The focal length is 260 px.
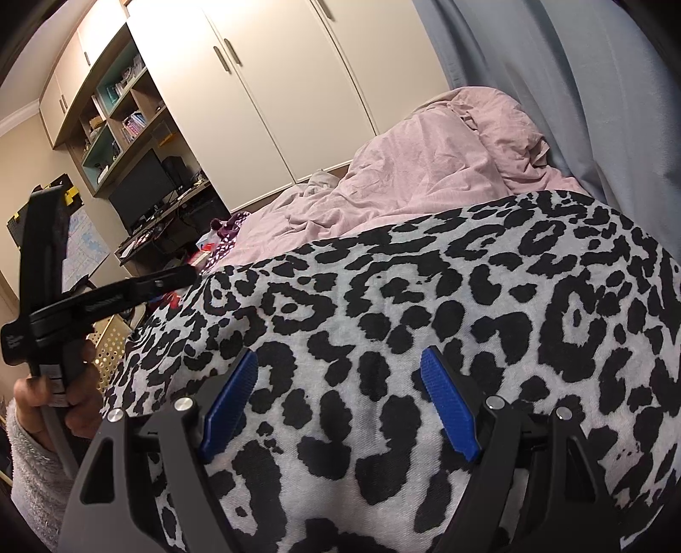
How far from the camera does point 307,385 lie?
0.531ft

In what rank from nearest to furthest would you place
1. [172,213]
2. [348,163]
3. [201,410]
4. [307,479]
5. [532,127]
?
[201,410] < [307,479] < [532,127] < [348,163] < [172,213]

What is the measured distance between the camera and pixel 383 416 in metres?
0.127

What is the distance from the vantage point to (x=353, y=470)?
108 mm

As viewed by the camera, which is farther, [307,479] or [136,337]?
[136,337]

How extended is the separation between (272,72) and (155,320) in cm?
111.2

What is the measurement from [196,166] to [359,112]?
134.4 cm

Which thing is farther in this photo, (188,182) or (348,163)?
(188,182)

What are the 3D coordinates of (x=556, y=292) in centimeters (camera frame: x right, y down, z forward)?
(14.3, 0.7, 12.9)

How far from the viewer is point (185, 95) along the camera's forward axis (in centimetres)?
90.5

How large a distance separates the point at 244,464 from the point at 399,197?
655 millimetres

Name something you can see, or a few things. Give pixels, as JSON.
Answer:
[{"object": "fuzzy white sleeve", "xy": [34, 468]}]

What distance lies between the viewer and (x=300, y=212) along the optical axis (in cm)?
75.2

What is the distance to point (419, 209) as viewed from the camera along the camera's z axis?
47.3 cm

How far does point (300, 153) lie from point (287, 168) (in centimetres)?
10.3

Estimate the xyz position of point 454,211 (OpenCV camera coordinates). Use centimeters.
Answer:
(11.5, -7.0, 23.9)

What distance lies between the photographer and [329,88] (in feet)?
2.961

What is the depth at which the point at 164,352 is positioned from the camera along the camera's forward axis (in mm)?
266
